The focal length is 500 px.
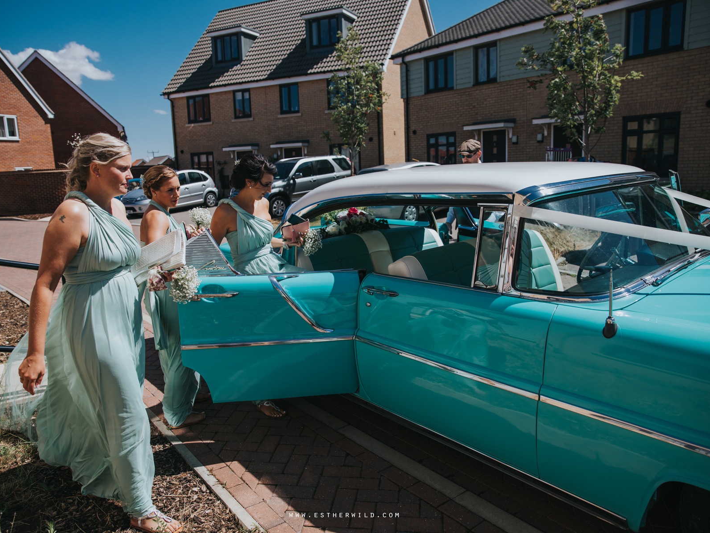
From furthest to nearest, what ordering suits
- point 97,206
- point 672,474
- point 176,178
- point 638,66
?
point 638,66 → point 176,178 → point 97,206 → point 672,474

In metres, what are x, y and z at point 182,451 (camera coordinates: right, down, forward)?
(-1.17, 1.25, 3.39)

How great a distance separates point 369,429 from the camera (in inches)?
143

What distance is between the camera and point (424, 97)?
21.8 metres

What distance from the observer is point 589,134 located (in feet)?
43.2

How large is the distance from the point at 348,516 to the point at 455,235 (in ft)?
10.4

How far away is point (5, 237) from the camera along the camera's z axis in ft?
51.1

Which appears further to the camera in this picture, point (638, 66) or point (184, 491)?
point (638, 66)

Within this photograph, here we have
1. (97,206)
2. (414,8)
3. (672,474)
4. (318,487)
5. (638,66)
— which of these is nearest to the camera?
(672,474)

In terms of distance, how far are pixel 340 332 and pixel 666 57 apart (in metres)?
16.8

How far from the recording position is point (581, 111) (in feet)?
44.3

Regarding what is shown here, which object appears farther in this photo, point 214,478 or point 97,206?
point 214,478

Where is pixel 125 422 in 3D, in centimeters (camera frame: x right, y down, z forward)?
(-120, 81, 260)

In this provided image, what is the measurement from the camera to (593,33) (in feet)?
40.1

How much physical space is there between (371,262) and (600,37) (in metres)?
11.3

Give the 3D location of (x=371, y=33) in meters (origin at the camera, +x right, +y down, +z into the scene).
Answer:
(0.80, -11.71, 25.34)

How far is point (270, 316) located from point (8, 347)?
2224 millimetres

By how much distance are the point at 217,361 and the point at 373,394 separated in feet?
3.43

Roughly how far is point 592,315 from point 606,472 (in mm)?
667

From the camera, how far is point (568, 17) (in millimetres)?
16281

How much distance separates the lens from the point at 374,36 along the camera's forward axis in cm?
2509

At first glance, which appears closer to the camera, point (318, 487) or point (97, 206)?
point (97, 206)

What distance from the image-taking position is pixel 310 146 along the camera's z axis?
2636 centimetres
